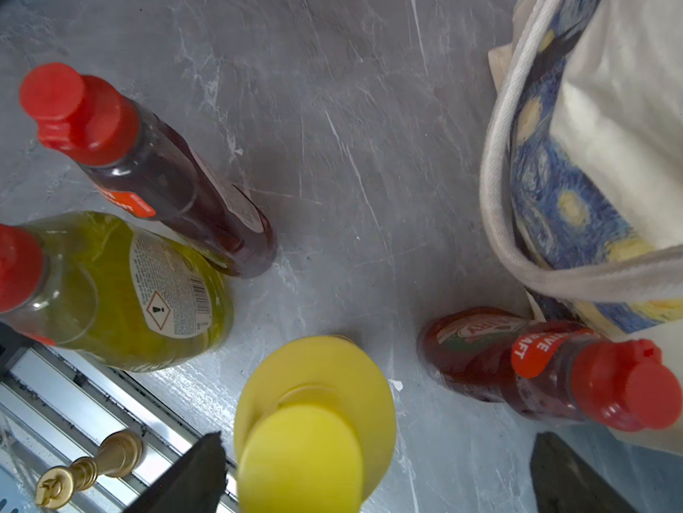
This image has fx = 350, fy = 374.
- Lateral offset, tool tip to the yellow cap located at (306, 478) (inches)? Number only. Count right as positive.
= -0.6
